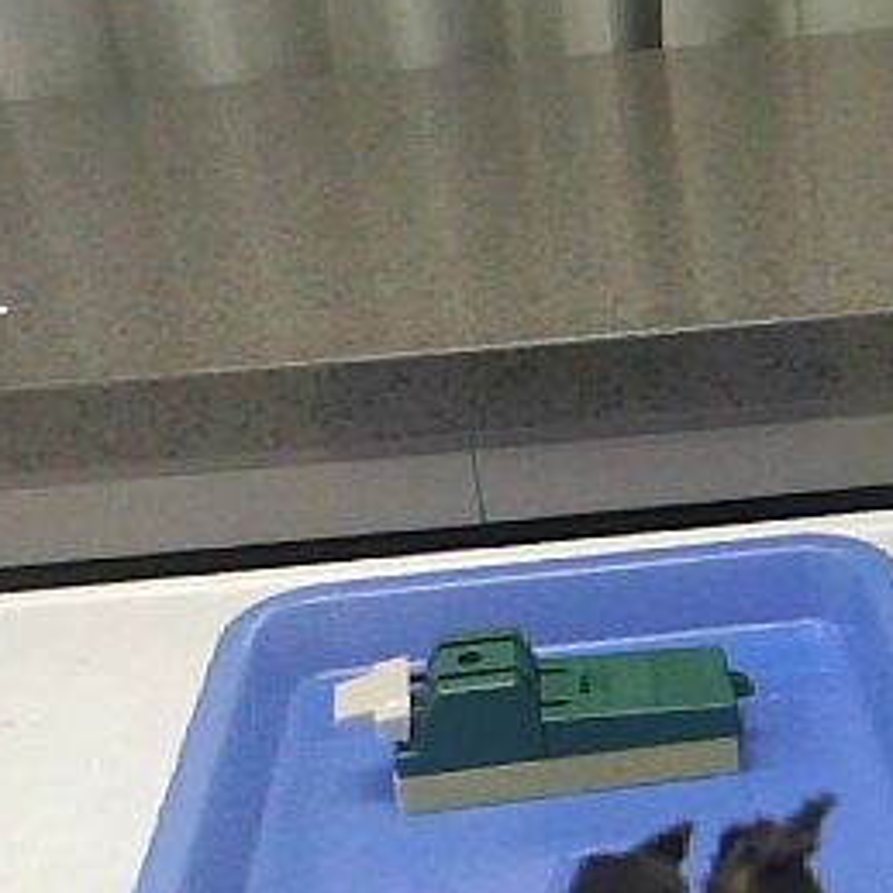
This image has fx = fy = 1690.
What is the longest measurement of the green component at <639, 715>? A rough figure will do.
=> 117 mm
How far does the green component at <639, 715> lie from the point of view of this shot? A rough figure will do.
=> 574 mm
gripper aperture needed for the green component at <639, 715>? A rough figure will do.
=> 48 mm
